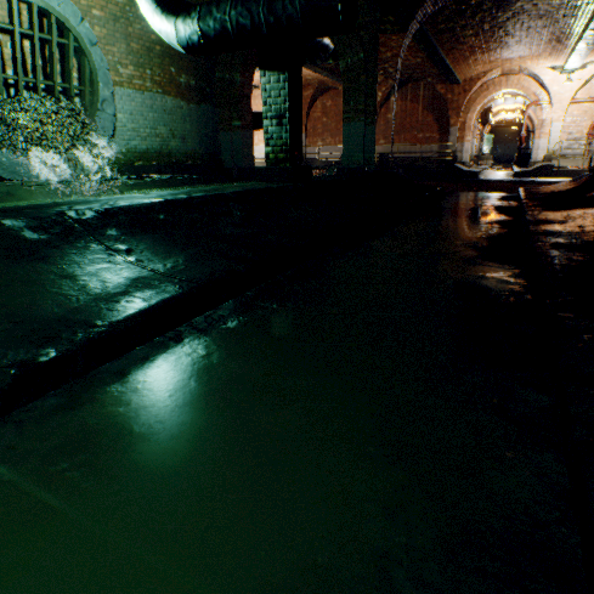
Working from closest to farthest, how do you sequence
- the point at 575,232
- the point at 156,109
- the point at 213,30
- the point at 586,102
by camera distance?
the point at 575,232, the point at 213,30, the point at 156,109, the point at 586,102

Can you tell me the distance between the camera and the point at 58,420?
132cm

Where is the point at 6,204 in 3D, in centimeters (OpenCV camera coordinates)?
(-455, -146, 621)

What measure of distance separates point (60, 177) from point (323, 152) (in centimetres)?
2063

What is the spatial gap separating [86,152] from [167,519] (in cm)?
856

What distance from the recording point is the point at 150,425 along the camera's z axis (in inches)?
50.4

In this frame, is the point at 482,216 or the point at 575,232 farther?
the point at 482,216

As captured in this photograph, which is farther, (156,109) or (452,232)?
(156,109)

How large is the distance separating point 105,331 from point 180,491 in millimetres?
902

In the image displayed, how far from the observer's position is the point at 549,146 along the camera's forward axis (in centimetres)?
1959

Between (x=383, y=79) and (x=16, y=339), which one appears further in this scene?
(x=383, y=79)

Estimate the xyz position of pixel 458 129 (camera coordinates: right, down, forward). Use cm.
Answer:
(920, -956, 2146)

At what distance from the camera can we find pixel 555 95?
1860 cm

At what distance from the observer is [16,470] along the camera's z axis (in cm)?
112

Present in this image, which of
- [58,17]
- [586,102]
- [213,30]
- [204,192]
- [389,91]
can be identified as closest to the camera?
[204,192]

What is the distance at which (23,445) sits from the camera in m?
1.21

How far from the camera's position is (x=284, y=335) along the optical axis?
188 cm

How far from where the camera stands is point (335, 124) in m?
24.6

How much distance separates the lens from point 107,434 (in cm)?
125

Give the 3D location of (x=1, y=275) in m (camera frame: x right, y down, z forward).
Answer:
(-1.51, -0.12, 2.04)

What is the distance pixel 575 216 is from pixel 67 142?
8519 millimetres

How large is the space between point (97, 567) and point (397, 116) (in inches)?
1006

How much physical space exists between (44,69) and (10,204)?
284 cm
